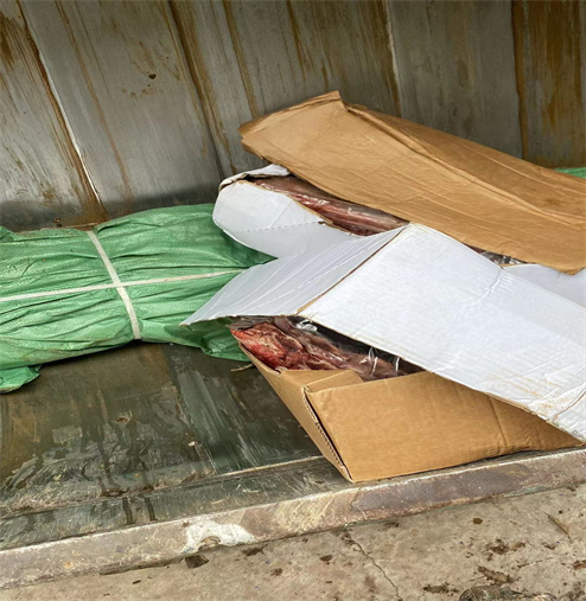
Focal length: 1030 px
The estimated depth of the cardboard box seen at (406, 422) from the camera is one hundred fifty-two centimetres.
Looking through the camera, the white plastic strap seen at (118, 285) is about one hundred ninety-four centimetres away.
The camera is separated from the spot at pixel (395, 48) by two hundred twenty-six centimetres.
A string stretched from the cardboard box seen at (406, 422) to the white plastic strap seen at (118, 285) would measure sixty-eight centimetres.
Comparing the spot at pixel (382, 324) with the spot at pixel (494, 194), the object at greater depth is the spot at pixel (494, 194).
From the spot at pixel (494, 194) to the spot at pixel (382, 324) it is forty-seven centimetres.
Between the spot at pixel (485, 323) and the spot at pixel (395, 48), the distance is ninety-nine centimetres.
